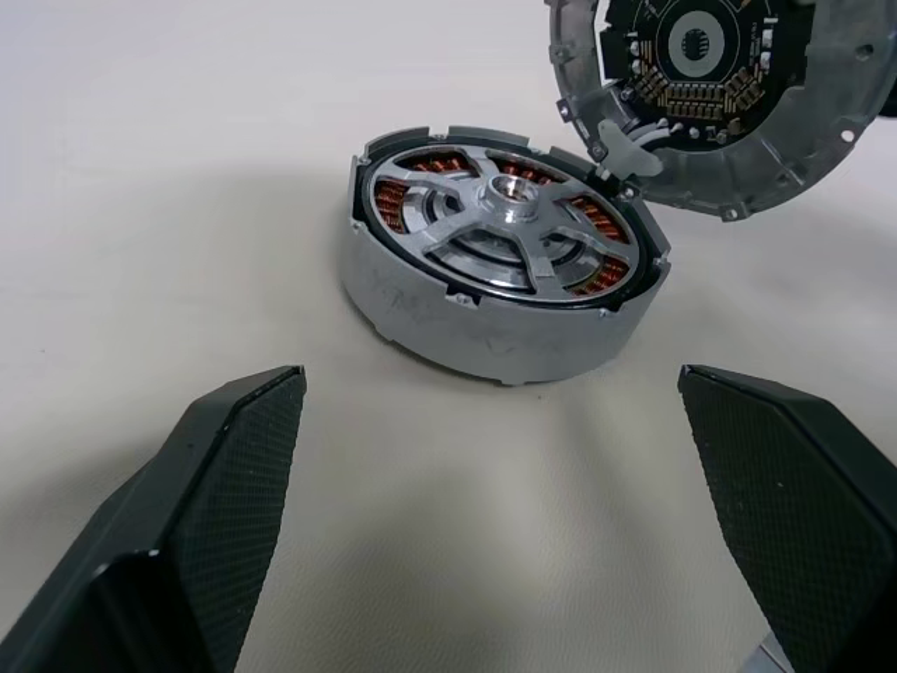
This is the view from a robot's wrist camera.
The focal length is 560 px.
Looking at the front of a transparency of this image, is the lid located at <723, 104> on the left or right of the round grey metal motor housing located at <435, 274>?
=> right
Which half of the photo should I crop off to keep the lid located at <723, 104>, left or right?
=> left
